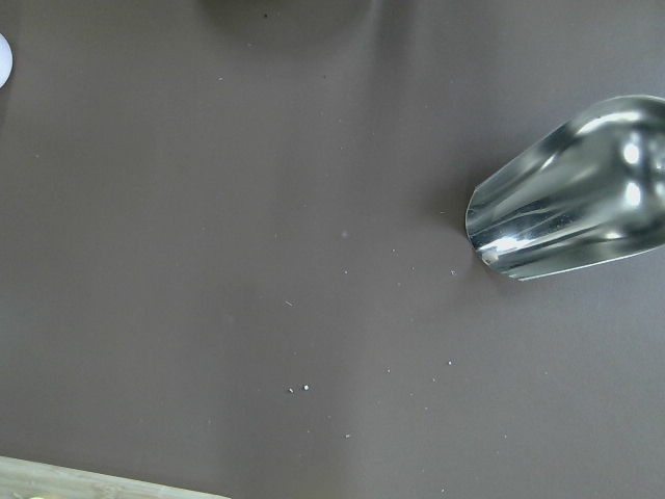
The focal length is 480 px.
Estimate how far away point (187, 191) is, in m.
0.357
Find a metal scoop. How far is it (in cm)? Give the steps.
Position in the image: (573, 192)
Edges: (556, 129), (589, 266)
Span in pixels = sqrt((589 - 556)**2 + (266 - 129)**2) = 141 px
Actual span ~ 9.3 cm
Depth = focal length * actual span / span in pixels = 480 * 9.3 / 141 = 31.7 cm
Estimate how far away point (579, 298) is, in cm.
33.1
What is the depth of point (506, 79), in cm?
34.4
